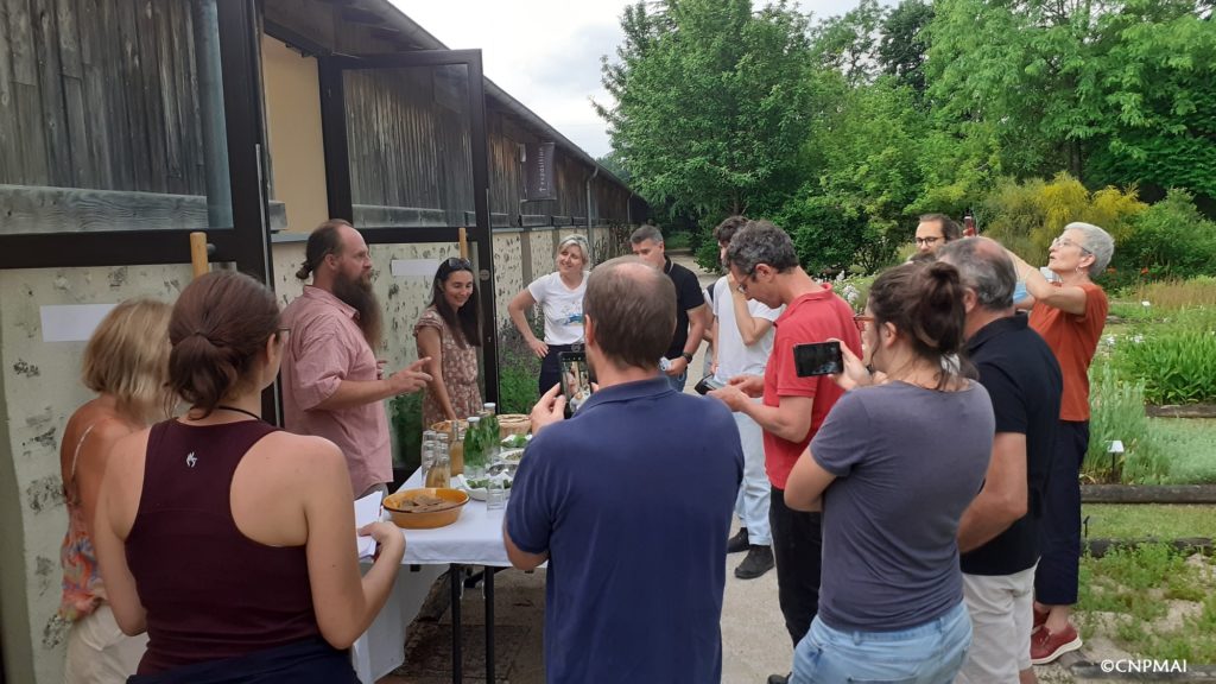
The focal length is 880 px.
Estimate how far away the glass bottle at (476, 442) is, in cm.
369.7
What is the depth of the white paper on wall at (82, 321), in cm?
274.2
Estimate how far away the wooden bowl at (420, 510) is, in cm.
311.9
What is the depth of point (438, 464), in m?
3.420
